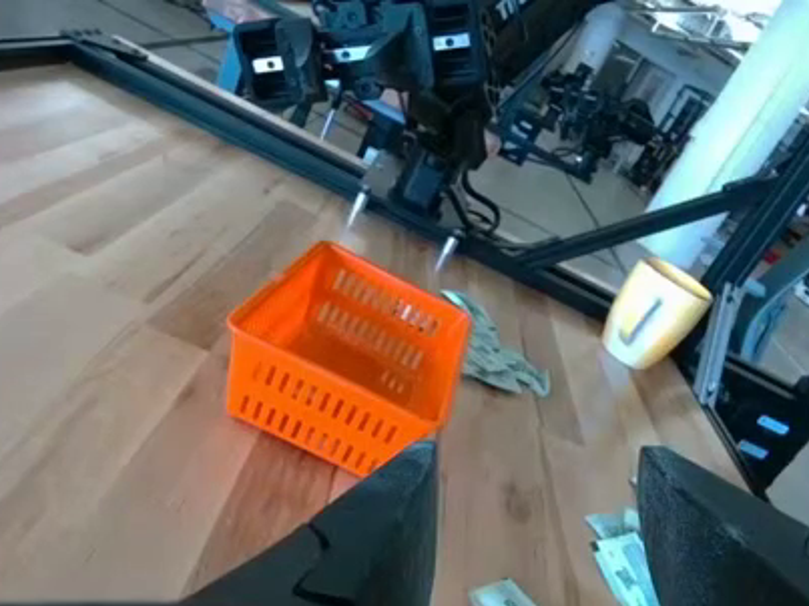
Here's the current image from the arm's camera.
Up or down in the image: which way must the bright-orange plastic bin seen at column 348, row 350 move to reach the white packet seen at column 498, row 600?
Down.
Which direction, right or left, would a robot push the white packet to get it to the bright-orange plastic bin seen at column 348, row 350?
Left.
